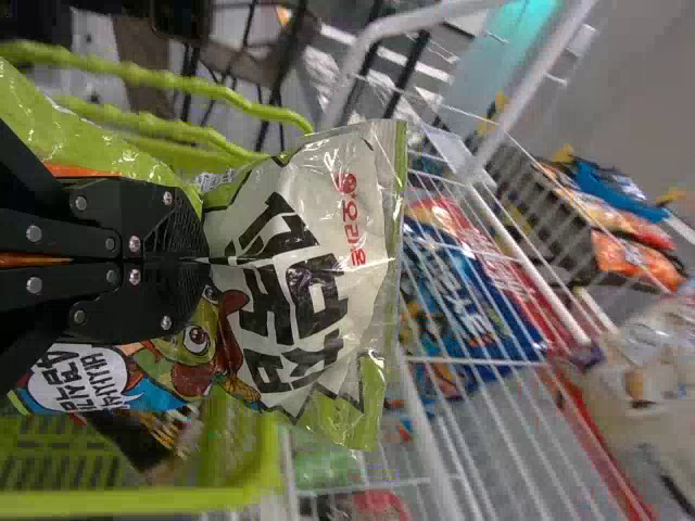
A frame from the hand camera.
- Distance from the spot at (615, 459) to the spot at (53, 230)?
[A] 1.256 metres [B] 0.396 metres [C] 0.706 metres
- B
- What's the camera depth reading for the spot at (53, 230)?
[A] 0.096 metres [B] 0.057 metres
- A
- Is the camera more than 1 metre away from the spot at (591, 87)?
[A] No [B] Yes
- B
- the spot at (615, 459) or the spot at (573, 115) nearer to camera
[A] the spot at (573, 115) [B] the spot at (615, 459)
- B
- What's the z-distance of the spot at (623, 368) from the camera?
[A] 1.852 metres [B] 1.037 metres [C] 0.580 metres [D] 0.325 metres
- D
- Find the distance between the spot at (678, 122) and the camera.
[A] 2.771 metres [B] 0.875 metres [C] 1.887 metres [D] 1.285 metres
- C
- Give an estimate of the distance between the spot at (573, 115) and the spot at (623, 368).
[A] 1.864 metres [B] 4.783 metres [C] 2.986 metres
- A
